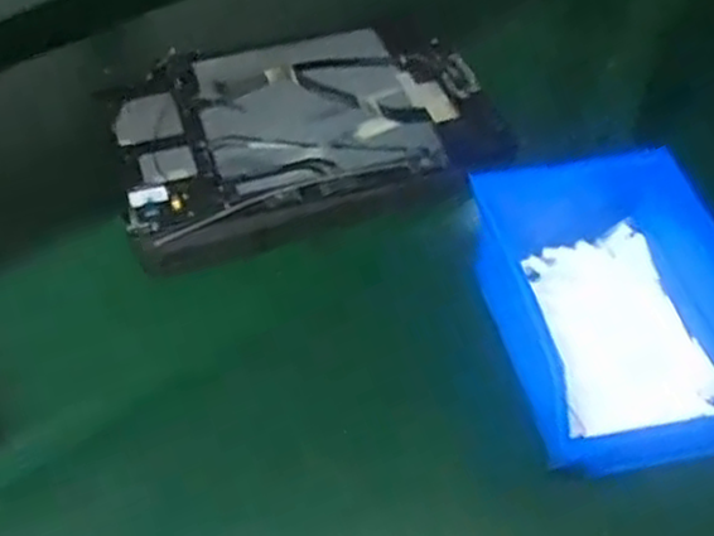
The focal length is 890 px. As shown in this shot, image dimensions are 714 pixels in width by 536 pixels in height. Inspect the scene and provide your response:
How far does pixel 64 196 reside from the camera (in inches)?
19.65

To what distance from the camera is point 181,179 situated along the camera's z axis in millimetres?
519

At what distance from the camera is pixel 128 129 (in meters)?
0.54

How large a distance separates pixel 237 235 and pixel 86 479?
0.15m

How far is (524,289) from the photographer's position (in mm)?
416

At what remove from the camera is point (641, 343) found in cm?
47.3

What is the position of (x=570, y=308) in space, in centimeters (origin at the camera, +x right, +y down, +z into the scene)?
(11.3, 2.1, 49.0)

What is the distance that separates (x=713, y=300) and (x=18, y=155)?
386 mm

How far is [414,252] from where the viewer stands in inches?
20.12

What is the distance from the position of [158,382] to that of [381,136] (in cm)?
20.8

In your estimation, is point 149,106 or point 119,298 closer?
point 119,298

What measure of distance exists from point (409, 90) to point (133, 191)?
0.19 meters

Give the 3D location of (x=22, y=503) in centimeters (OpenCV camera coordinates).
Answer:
(-15.9, 11.2, 41.8)

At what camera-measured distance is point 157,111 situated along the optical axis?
21.75 inches

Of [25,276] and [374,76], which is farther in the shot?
[374,76]

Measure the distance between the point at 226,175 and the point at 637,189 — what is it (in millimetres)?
230

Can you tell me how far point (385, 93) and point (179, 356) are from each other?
222mm

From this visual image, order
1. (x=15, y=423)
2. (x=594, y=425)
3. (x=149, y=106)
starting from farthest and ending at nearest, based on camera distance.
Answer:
(x=149, y=106), (x=594, y=425), (x=15, y=423)

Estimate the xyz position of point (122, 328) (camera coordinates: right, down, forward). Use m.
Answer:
(-0.124, 0.032, 0.466)

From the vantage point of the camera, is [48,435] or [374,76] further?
[374,76]

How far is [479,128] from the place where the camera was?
56.1 cm

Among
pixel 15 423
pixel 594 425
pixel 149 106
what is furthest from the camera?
pixel 149 106

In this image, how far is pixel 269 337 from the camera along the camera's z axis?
0.49m
